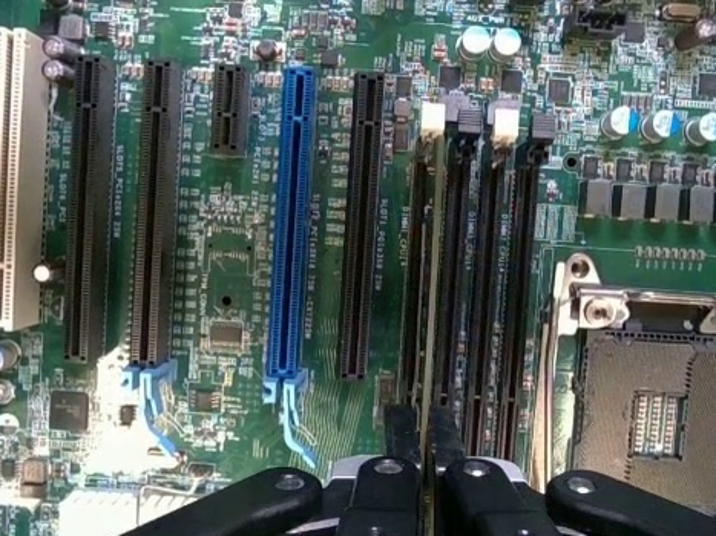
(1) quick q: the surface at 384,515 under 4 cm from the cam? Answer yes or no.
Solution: no
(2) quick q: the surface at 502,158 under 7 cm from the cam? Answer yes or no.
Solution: no
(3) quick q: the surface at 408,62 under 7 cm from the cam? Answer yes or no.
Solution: no
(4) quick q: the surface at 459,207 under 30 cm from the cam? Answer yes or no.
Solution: yes
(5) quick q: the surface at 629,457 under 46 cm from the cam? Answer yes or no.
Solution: yes
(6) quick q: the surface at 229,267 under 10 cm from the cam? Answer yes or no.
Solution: no
